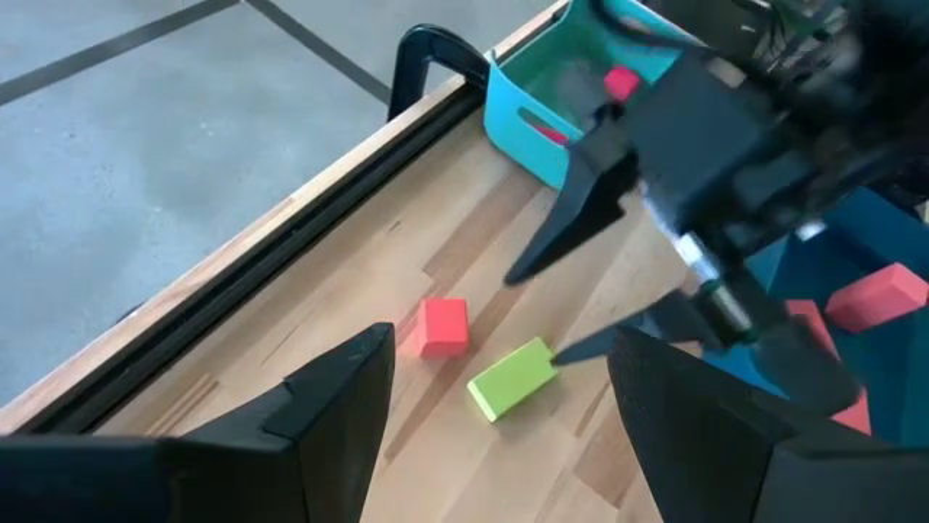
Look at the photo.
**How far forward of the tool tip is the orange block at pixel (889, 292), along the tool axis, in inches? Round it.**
10 in

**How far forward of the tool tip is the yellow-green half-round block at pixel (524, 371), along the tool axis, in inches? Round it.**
7 in

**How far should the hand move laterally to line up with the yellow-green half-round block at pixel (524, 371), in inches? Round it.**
Right by 1 in

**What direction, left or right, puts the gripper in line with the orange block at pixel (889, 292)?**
Right

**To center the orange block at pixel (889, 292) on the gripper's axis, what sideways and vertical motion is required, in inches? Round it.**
Right by 13 in; down by 4 in

